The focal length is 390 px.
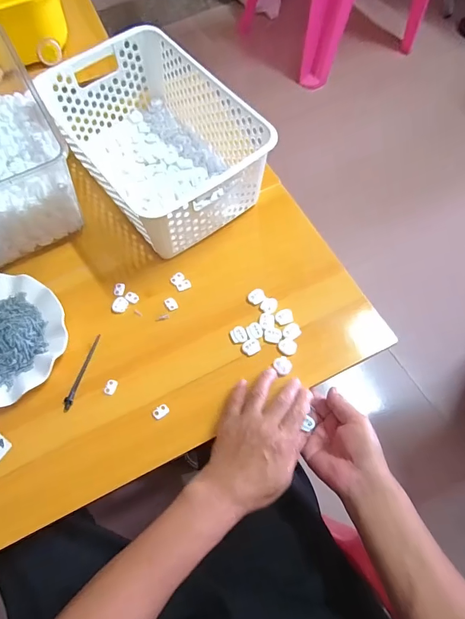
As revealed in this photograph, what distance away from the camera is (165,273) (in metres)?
0.547

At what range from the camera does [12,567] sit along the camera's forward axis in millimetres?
457

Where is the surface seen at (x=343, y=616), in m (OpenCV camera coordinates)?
(0.125, 0.349, 0.403)

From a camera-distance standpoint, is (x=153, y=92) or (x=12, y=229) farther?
(x=153, y=92)

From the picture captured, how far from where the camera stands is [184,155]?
627 mm

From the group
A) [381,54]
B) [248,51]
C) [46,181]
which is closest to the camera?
[46,181]

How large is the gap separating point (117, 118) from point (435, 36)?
1.422 metres

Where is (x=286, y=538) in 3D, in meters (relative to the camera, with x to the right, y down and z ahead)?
(0.064, 0.278, 0.436)

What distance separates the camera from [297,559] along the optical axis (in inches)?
16.78

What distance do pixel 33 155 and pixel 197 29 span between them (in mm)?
1427

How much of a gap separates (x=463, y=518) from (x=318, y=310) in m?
0.793

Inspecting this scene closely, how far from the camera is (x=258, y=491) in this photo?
14.58 inches

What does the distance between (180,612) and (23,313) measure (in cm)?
41.0

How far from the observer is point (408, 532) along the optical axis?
35.7cm

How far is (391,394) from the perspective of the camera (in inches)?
40.95

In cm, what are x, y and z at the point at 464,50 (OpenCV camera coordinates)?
(83.4, -91.7, 153.7)

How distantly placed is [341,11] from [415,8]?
0.887 feet

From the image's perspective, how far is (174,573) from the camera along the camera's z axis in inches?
13.14

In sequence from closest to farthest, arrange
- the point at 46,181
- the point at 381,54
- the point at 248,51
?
the point at 46,181, the point at 381,54, the point at 248,51

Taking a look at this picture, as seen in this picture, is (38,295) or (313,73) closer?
(38,295)

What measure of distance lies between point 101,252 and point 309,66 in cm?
126.6

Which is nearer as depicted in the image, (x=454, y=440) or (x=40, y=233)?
(x=40, y=233)

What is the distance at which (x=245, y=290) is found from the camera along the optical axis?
533 mm
